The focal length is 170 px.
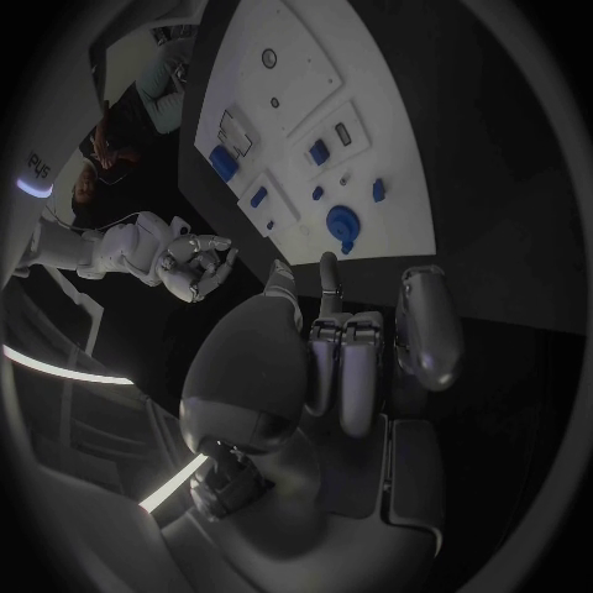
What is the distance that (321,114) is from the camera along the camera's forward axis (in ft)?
0.526

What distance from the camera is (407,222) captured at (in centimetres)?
20.8

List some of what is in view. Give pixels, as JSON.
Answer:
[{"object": "board", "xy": [372, 88]}]

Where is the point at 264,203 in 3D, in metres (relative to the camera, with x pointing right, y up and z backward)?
(-0.072, 0.158, -0.325)

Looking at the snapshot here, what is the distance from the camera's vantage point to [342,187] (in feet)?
0.749

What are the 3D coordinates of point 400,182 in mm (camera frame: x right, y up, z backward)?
(132, 120, -174)

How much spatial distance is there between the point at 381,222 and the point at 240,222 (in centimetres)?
39.8

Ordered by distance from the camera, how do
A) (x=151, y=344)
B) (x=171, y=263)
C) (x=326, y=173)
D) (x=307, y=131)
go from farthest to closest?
1. (x=151, y=344)
2. (x=171, y=263)
3. (x=326, y=173)
4. (x=307, y=131)

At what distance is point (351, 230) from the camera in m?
0.263

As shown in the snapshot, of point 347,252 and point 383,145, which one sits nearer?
point 383,145

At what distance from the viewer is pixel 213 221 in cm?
56.3

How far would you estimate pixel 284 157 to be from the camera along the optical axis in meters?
0.237

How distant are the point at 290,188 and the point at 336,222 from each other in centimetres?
10.0

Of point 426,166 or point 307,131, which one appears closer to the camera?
point 426,166

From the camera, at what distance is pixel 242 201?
35.8 cm

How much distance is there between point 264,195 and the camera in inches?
11.77

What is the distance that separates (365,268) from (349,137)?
21.9cm

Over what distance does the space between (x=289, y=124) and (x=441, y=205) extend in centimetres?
22.4
